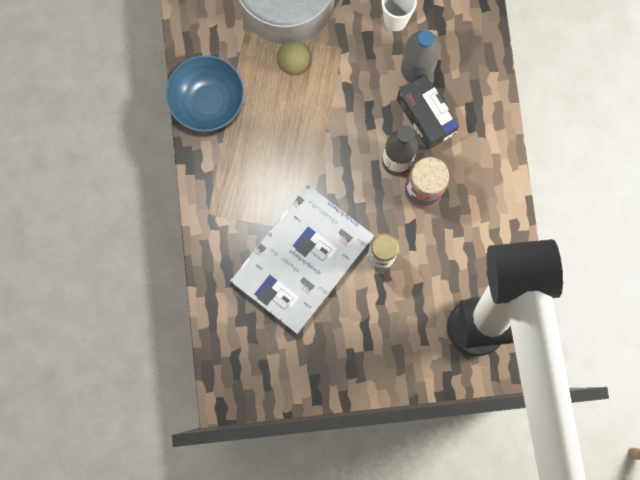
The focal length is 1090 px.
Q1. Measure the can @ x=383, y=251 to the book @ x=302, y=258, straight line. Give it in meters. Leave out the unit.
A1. 0.19

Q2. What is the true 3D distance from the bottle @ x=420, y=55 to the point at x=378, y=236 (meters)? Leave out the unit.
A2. 0.35

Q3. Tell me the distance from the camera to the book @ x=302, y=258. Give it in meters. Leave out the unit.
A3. 2.12

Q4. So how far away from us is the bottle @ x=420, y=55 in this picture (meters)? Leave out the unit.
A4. 2.04

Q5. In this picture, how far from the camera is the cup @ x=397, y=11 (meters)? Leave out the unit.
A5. 2.21

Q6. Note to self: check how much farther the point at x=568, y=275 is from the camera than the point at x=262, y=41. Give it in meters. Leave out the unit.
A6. 0.56

